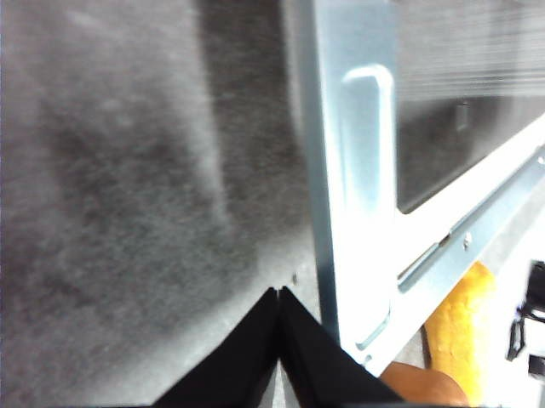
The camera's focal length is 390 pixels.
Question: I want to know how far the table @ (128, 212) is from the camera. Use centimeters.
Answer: 9.6cm

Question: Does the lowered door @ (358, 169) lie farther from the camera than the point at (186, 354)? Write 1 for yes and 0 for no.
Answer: 0

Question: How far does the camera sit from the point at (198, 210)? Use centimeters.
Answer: 11.0cm

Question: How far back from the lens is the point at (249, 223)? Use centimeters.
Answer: 12.5cm

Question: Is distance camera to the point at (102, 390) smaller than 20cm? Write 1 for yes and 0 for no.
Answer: 1

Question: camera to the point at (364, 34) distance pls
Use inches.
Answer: 3.3in

